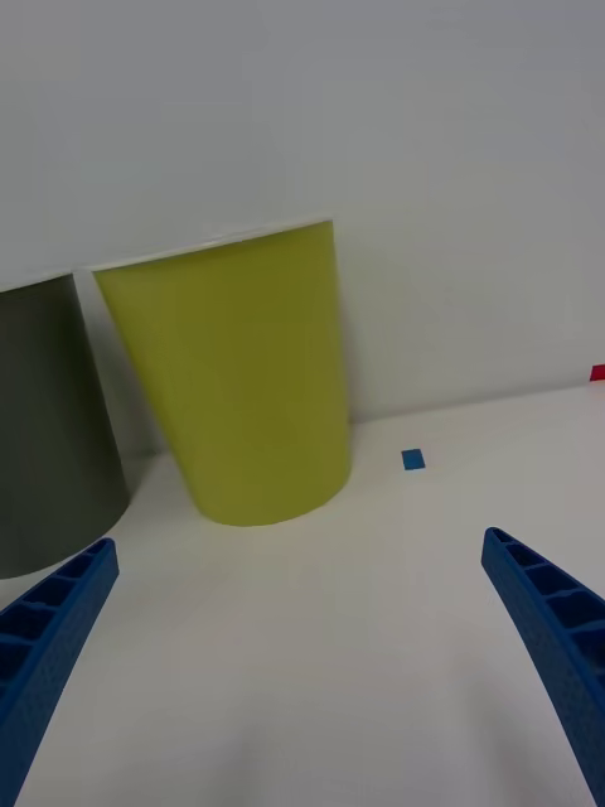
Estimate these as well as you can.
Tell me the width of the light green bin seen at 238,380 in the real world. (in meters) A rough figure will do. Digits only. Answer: 0.16
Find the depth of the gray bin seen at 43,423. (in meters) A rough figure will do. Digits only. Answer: 0.39
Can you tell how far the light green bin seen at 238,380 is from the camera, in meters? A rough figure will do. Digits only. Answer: 0.36
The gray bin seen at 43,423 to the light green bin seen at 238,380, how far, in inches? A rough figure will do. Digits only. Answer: 7
